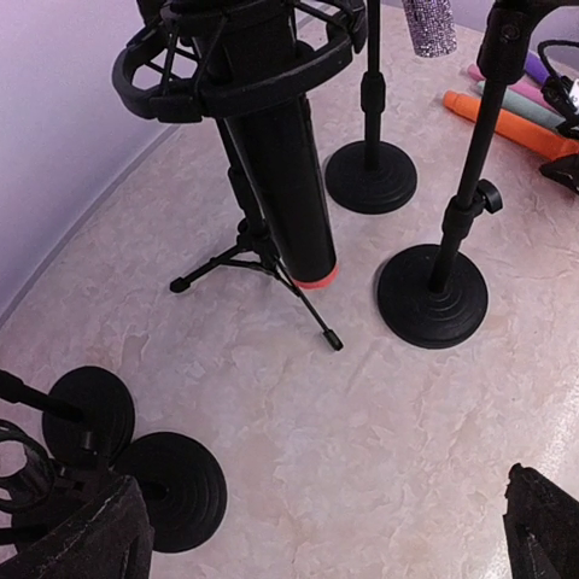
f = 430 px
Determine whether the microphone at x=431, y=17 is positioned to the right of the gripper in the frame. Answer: yes
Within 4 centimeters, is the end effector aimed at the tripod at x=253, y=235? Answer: no
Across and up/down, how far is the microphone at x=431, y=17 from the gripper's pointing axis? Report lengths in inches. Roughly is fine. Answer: It's 3 inches to the right and 6 inches up.
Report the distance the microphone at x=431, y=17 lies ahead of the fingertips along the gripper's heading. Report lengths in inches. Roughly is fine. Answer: Around 11 inches to go.
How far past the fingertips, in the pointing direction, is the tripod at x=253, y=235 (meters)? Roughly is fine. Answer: Looks like 0.30 meters.
